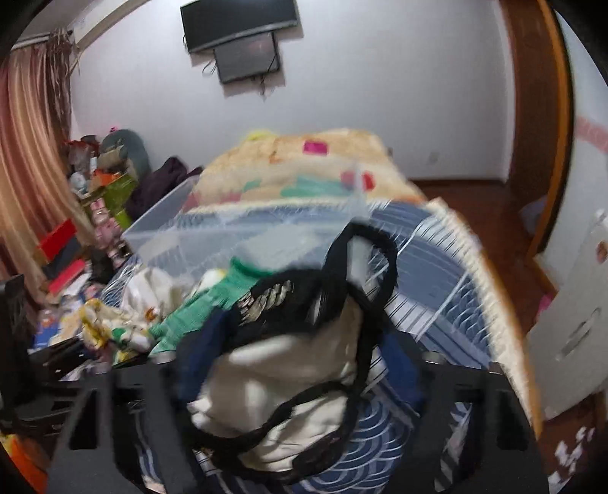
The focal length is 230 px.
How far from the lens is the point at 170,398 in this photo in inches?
2.05

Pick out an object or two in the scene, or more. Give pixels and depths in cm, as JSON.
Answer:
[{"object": "blurred cream bag", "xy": [289, 380], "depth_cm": 10.2}]

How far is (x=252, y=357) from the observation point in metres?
0.10

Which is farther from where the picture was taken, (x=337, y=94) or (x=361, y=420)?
(x=337, y=94)

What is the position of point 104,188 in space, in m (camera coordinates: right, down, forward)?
(-1.288, -0.429, 1.132)

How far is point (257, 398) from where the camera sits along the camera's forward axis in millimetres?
95

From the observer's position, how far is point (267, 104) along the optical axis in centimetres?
129.8

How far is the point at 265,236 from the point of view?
17.0cm

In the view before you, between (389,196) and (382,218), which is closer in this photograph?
(382,218)

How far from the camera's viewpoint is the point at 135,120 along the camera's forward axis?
4.142ft

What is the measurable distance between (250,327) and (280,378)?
30 millimetres

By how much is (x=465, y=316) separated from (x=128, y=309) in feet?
0.89

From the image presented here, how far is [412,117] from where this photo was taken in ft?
4.26

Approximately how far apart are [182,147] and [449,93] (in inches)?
78.54

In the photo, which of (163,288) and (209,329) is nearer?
(209,329)

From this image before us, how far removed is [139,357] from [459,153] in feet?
6.86

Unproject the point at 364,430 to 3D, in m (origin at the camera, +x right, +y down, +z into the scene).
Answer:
(0.042, 0.109, 0.110)

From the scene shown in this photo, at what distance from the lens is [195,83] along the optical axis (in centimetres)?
116.5
